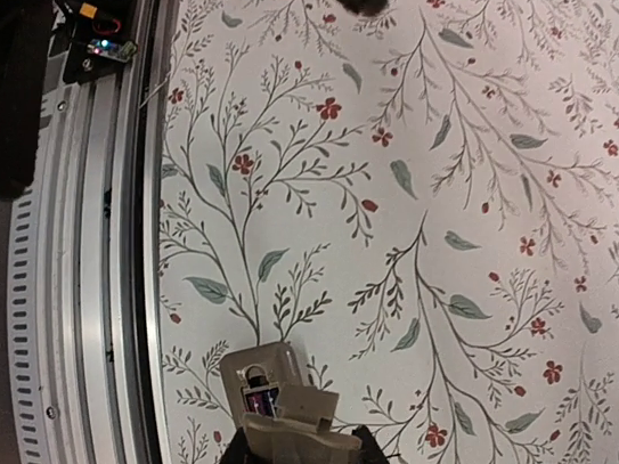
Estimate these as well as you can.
> distance camera the spot at pixel (170, 116)
11.7 inches
> depth from camera for the spot at pixel (287, 349)
9.1 inches
> what is distance between the spot at pixel (530, 390) and the spot at pixel (545, 86)
9.8 inches
> How far does the spot at pixel (179, 185) lie from the point of view of this shot?
11.0 inches
